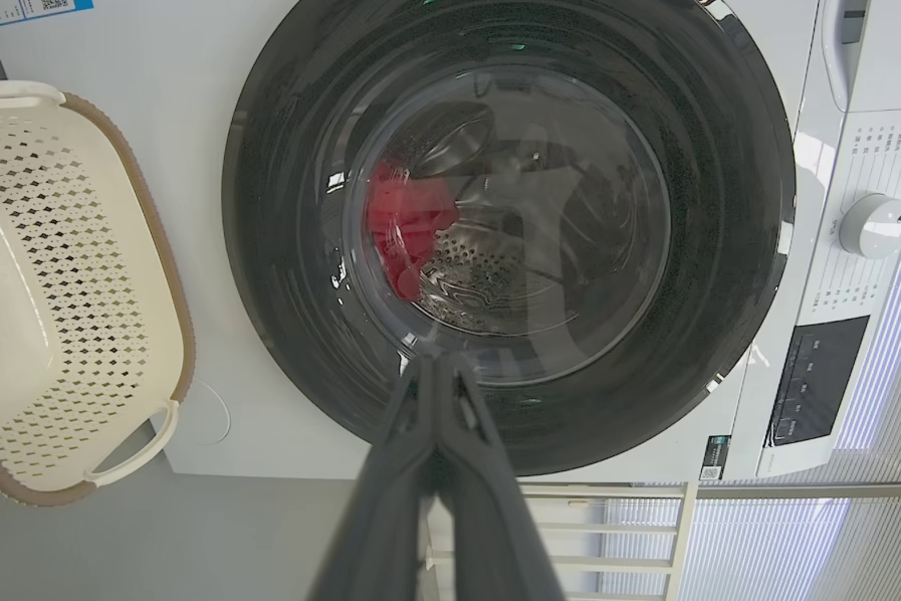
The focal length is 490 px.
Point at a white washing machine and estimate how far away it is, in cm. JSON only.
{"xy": [483, 134], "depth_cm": 44.1}
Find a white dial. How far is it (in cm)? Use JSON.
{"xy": [876, 221], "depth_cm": 39.4}
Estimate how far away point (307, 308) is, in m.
0.437
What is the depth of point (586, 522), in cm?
137.8
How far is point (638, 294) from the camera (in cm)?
44.4
